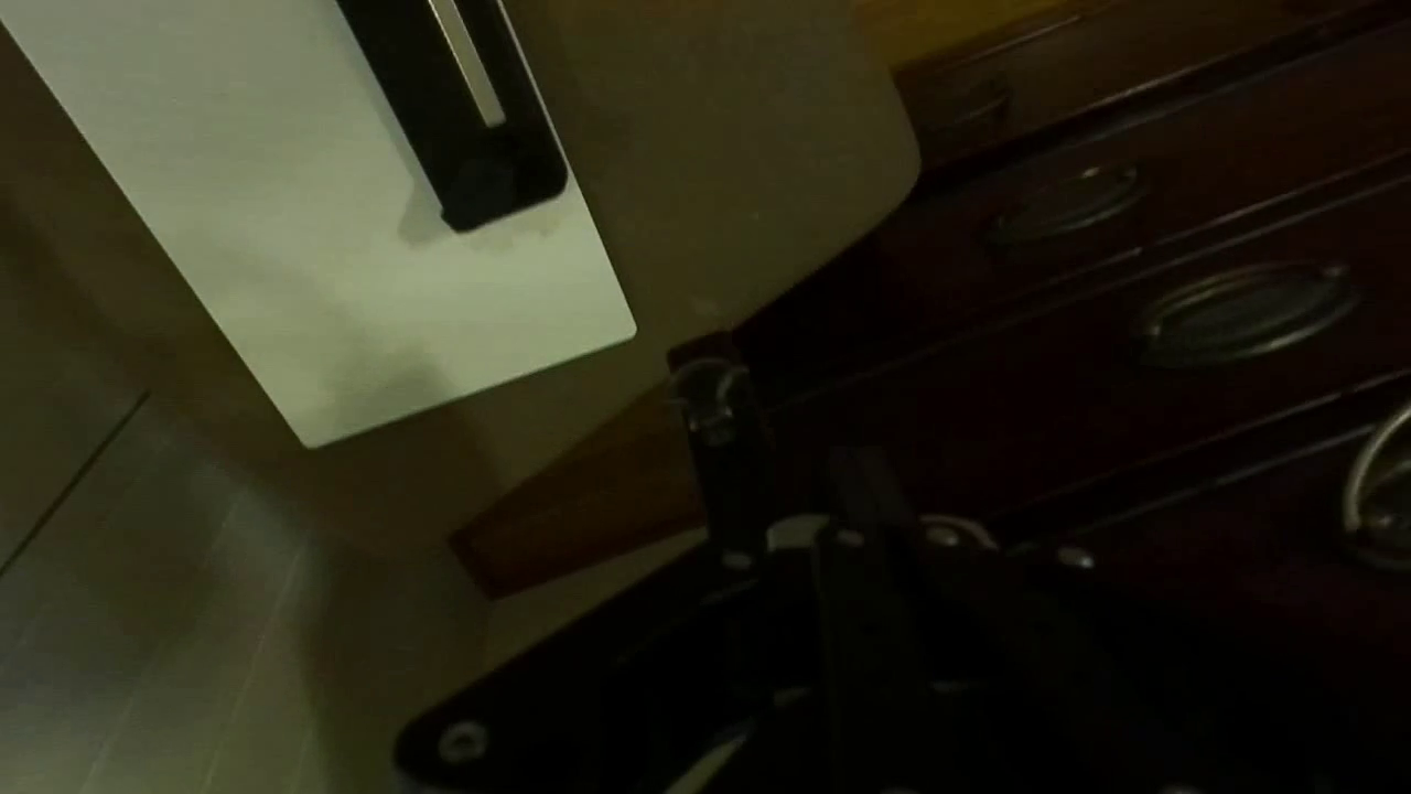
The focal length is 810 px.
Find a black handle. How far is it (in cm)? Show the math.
Pixel: (477, 128)
Endpoints: (399, 121), (521, 62)
Size in the image = sqrt((521 - 399)^2 + (121 - 62)^2) = 136 px
Actual size: about 6.0 cm
Distance = focal length * actual size / size in the image = 810 * 6.0 / 136 = 35.7 cm
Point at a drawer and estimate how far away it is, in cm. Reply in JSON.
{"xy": [1061, 398], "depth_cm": 36.4}
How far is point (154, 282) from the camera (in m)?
0.403
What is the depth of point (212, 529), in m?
0.661
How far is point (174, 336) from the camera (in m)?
0.420
